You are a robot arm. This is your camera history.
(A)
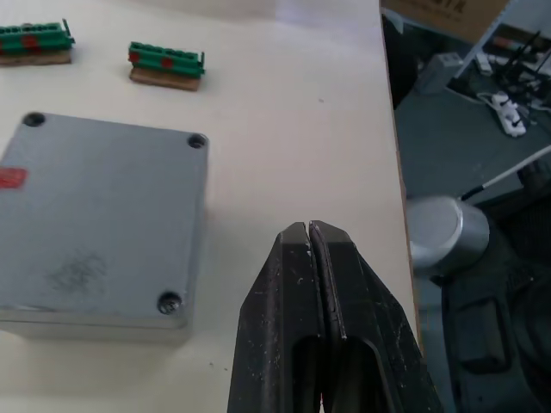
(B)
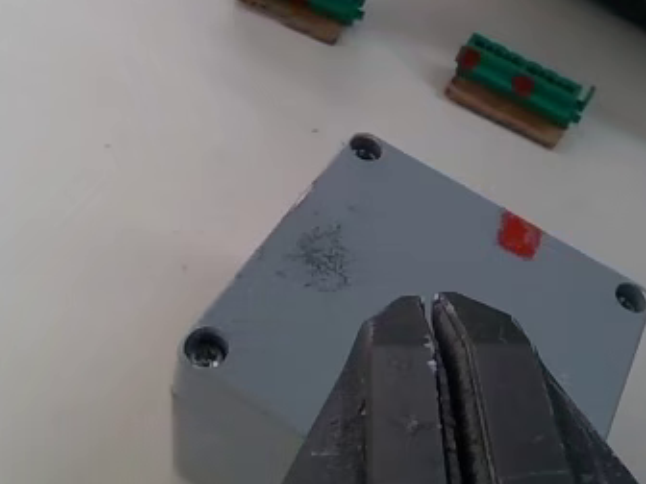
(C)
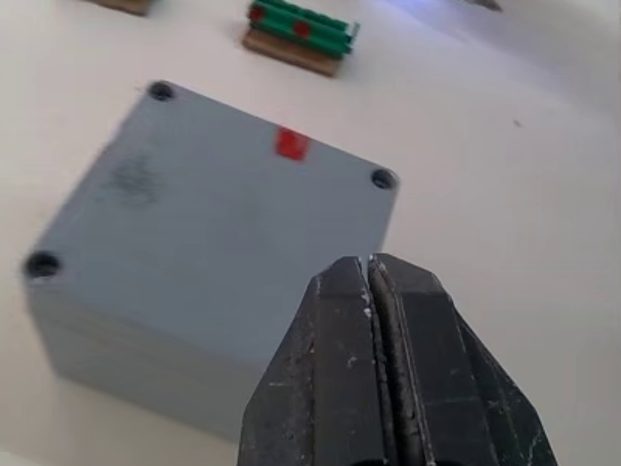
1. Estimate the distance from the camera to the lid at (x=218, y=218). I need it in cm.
15.0 cm
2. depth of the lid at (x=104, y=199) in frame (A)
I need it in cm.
11.9 cm
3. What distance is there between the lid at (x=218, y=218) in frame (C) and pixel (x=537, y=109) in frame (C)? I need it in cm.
20.6 cm
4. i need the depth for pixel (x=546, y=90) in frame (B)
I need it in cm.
25.6 cm
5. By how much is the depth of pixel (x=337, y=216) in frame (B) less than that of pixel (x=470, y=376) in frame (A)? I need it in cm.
12.1 cm
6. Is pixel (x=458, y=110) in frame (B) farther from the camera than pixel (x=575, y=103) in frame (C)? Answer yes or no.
no
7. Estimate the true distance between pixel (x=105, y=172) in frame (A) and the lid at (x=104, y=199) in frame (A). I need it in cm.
1.2 cm
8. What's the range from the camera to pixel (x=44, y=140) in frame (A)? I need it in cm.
12.6 cm
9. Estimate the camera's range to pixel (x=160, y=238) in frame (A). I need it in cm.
11.6 cm
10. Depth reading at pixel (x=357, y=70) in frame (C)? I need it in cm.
27.8 cm
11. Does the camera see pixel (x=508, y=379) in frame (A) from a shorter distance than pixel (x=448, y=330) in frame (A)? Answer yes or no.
yes
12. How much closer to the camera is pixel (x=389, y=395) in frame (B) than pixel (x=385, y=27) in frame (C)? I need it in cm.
23.0 cm
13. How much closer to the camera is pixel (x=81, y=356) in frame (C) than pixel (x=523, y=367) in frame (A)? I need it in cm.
9.5 cm
